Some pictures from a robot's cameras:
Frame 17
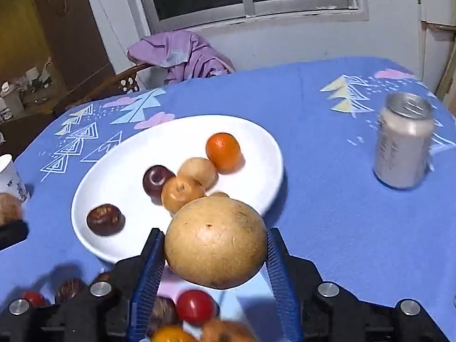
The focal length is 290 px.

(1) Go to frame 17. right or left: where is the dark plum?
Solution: left
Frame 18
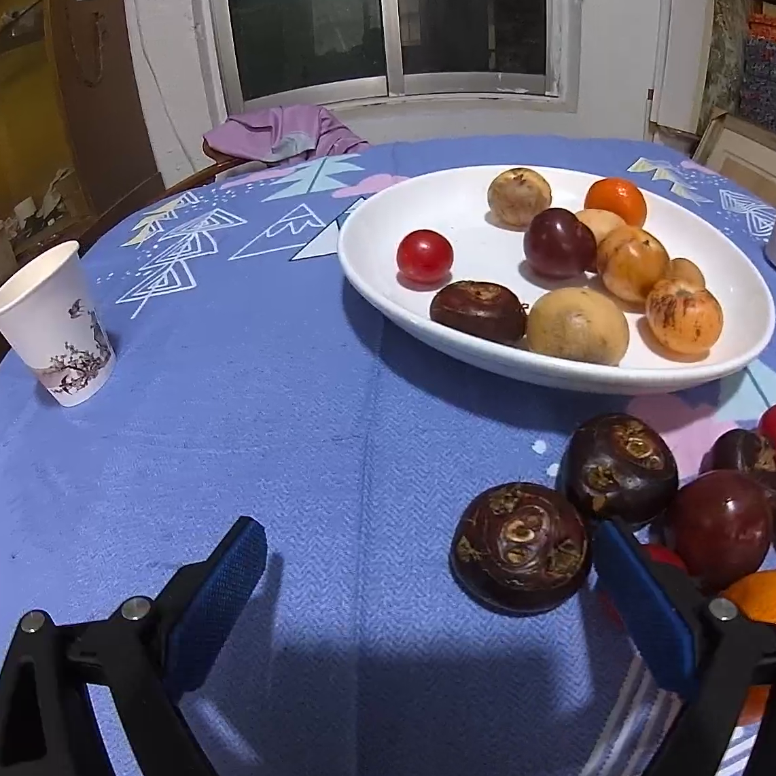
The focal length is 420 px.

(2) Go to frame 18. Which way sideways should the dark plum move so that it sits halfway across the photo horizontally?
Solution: left
